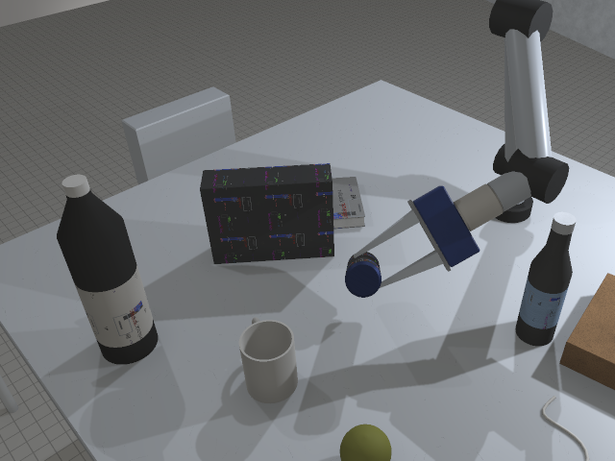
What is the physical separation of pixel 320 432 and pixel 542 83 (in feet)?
1.983

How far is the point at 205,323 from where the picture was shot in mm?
1017

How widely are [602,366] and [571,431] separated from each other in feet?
0.362

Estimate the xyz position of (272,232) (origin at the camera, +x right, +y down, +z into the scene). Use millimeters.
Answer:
(-62, 4, 1092)

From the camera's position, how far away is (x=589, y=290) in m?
1.028

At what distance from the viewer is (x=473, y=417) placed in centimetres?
84.5

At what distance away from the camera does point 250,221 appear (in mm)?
1074

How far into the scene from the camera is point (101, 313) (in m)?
0.888

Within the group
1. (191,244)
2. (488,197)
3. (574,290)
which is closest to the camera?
(488,197)

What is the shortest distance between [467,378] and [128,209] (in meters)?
0.768

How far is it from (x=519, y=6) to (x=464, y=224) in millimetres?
336

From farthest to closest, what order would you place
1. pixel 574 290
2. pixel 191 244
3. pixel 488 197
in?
pixel 191 244, pixel 574 290, pixel 488 197

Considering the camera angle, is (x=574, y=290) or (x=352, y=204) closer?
(x=574, y=290)

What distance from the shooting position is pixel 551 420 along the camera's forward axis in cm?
82.9

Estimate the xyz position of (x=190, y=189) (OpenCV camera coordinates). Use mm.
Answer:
(-252, -88, 1331)

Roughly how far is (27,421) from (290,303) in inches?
47.48

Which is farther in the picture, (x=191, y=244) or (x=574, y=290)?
(x=191, y=244)

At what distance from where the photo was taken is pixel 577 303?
100.7cm

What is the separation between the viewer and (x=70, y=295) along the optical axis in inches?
42.82

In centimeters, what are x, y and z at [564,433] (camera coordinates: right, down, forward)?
(35.4, 28.0, 81.6)

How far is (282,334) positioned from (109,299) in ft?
0.819

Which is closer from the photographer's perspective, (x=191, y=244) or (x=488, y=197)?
(x=488, y=197)

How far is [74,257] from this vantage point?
826mm
